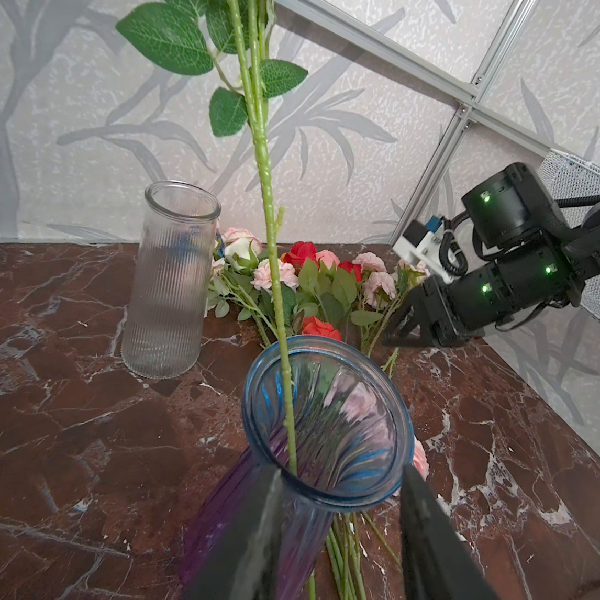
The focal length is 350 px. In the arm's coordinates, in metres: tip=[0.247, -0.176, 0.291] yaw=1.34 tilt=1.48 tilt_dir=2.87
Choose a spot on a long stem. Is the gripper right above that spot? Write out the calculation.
Long stem: pixel (248, 75)
Where the gripper would land: below the picture
Offset right in the picture: about -0.071 m
Offset up in the picture: about 0.148 m
Picture right, in the arm's axes = (cos(yaw), sin(yaw)) = (cos(1.34), sin(1.34)) = (0.229, 0.973)
Picture up, in the arm's axes = (-sin(yaw), cos(yaw)) = (-0.973, 0.229)
Move = offset right * picture right + offset up * picture up = -0.071 * (0.229, 0.973) + 0.148 * (-0.973, 0.229) = (-0.160, -0.035) m
Target = tip + move = (0.247, -0.176) + (-0.160, -0.035) = (0.087, -0.211) m
Length of the move = sqrt((-0.160)^2 + (-0.035)^2) = 0.164 m
Lined up (within 0.02 m)? 0.164 >= 0.02, so no
